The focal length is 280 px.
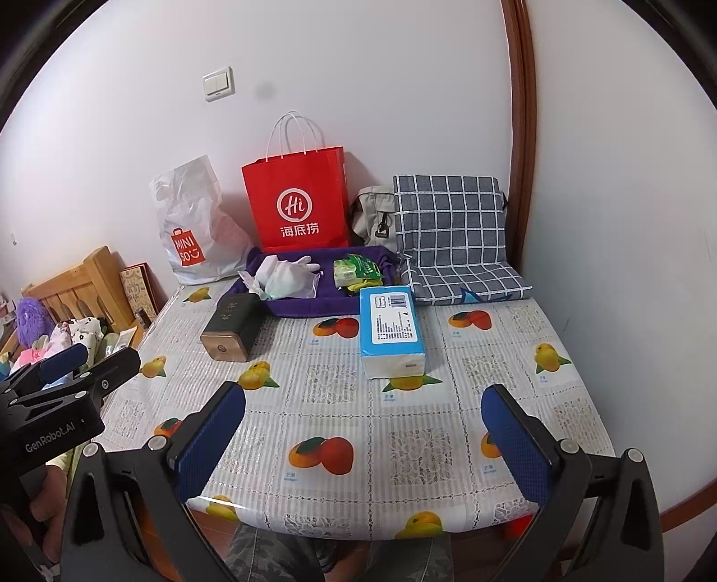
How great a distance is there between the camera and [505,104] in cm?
55.5

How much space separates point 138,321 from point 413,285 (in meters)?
1.07

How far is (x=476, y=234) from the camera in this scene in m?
0.60

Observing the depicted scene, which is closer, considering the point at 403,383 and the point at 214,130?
the point at 403,383

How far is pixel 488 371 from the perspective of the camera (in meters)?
0.39

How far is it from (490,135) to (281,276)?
65.9 centimetres

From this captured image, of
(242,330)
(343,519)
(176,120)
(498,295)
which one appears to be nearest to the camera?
(343,519)

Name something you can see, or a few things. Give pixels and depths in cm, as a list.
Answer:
- blue tissue pack [392,329]: 40.0 cm

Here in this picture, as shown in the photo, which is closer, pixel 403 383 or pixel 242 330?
pixel 403 383

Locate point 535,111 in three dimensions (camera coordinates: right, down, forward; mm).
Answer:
(459, -481, 507)

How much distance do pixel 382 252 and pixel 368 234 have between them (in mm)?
72

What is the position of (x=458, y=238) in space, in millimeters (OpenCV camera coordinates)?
(228, -123, 600)

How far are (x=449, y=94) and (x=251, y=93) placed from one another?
1.672ft

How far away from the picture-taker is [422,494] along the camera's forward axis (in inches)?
9.82

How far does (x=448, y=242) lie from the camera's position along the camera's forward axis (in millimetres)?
600

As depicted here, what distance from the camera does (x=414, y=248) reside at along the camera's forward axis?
60.0cm

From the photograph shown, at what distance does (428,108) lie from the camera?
587 mm

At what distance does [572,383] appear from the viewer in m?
0.33
